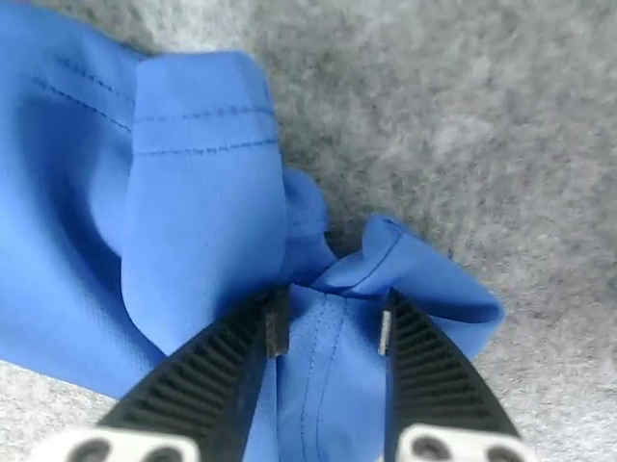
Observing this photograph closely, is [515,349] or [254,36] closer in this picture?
[254,36]

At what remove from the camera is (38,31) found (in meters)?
0.104

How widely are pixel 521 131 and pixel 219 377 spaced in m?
0.108

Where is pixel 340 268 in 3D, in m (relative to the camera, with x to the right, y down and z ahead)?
(0.007, 0.011, 0.129)

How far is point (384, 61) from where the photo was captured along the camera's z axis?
0.396 ft

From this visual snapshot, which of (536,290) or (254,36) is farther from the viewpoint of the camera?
(536,290)

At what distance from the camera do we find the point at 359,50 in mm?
120

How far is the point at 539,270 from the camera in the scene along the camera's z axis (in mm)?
156

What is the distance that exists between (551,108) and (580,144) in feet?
0.051

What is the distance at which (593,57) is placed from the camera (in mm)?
116

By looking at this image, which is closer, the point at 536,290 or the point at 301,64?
the point at 301,64

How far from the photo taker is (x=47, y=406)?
218 mm

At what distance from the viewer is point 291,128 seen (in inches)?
5.23

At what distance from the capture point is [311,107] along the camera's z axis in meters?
0.129

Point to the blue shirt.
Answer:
(194, 213)

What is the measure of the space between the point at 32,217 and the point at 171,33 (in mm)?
61

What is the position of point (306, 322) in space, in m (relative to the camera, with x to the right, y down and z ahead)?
(-0.004, 0.028, 0.134)

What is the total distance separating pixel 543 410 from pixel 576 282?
0.073 meters
